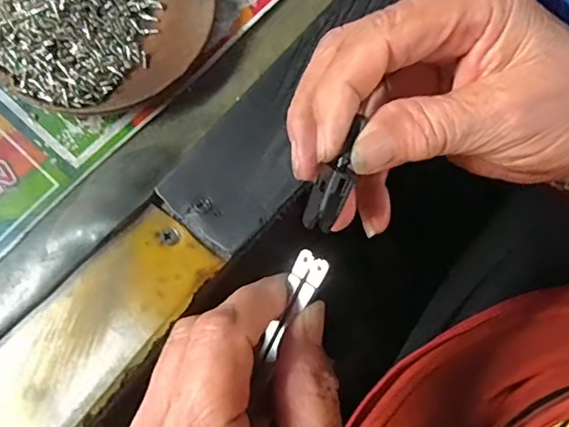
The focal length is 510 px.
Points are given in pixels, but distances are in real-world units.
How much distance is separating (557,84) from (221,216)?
0.138m

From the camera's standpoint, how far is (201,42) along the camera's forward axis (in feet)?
0.798

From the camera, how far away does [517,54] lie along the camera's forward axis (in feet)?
0.546

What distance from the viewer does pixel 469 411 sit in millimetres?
270

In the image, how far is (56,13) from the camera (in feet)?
0.773

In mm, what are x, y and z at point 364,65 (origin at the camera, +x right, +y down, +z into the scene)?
(24, -46, 157)

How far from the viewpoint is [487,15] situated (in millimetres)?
162

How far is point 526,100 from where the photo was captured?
0.165 meters

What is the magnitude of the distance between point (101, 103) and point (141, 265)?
79mm

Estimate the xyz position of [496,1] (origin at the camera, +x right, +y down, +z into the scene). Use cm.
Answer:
(6.7, -6.7, 16.2)

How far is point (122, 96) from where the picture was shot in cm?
23.7

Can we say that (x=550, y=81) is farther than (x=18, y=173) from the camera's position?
No

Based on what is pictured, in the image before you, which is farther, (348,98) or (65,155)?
(65,155)

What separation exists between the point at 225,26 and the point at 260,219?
10.7 centimetres

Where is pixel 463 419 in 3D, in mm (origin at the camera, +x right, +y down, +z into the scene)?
(92, 106, 267)

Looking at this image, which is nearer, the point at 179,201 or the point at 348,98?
the point at 348,98

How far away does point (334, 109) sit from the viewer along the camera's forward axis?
158mm

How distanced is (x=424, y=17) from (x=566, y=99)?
0.055 metres

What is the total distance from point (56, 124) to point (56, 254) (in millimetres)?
67

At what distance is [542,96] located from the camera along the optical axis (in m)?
0.166

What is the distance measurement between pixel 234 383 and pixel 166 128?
0.466 ft
